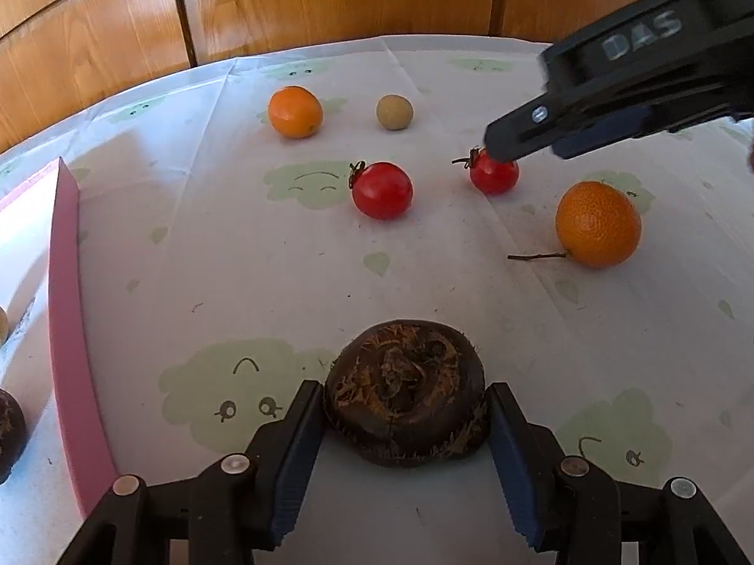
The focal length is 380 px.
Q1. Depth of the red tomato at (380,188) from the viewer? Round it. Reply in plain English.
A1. The red tomato at (380,188) sits 17 cm from the camera.

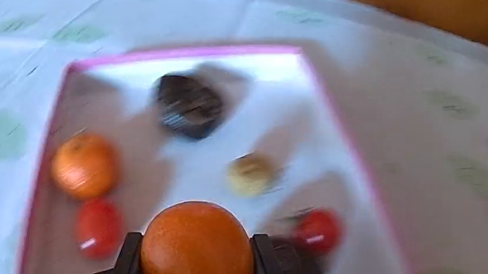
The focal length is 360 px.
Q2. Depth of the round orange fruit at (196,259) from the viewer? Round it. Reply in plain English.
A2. The round orange fruit at (196,259) sits 10 cm from the camera.

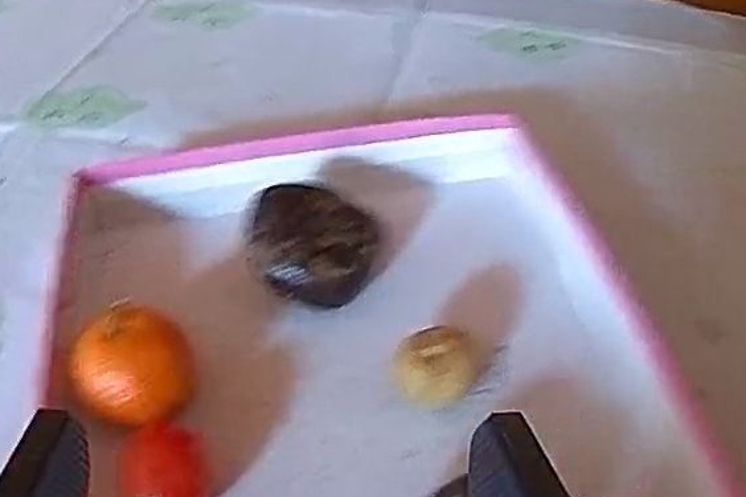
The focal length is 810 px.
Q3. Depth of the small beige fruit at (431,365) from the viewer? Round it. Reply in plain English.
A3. The small beige fruit at (431,365) sits 24 cm from the camera.

